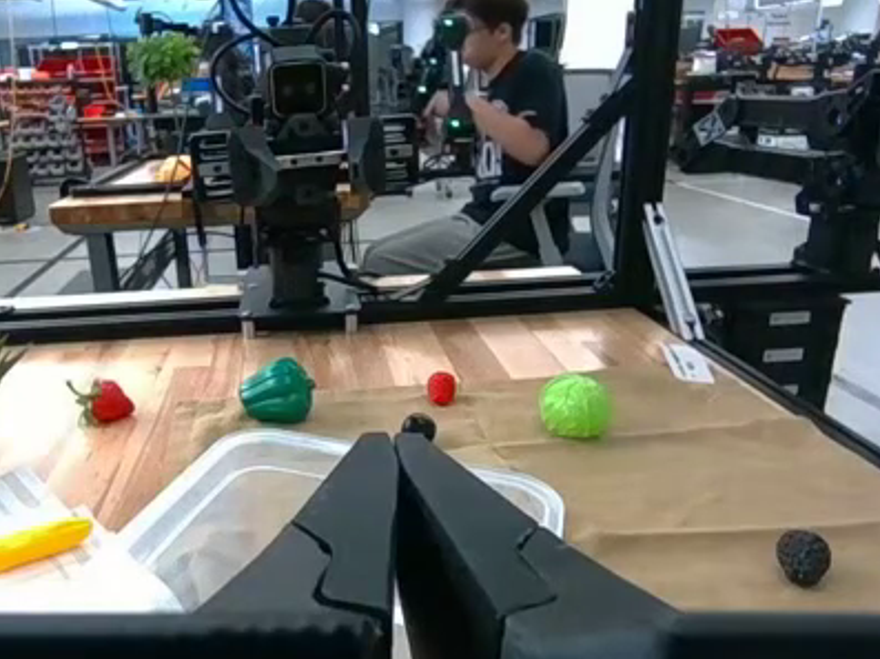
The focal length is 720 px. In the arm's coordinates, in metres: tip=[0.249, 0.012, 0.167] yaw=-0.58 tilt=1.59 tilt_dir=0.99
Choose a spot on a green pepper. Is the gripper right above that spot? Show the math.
Green pepper: at (275, 391)
Where the gripper would land: below the image
Error right in the image ≈ -0.064 m
Error up in the image ≈ 0.405 m
Image right, in the arm's axes = (cos(yaw), sin(yaw)) = (cos(-0.58), sin(-0.58)) = (0.836, -0.548)
Image up, in the arm's axes = (-sin(yaw), cos(yaw)) = (0.548, 0.836)
Move = error right × image right + error up × image up = -0.064 × (0.836, -0.548) + 0.405 × (0.548, 0.836) = (0.168, 0.374) m
Goal = tip + move = (0.249, 0.012) + (0.168, 0.374) = (0.417, 0.386) m
Distance to move = √(0.168² + 0.374²) = 0.410 m
Lined up (within 0.02 m)? 0.410 ≥ 0.02, so no
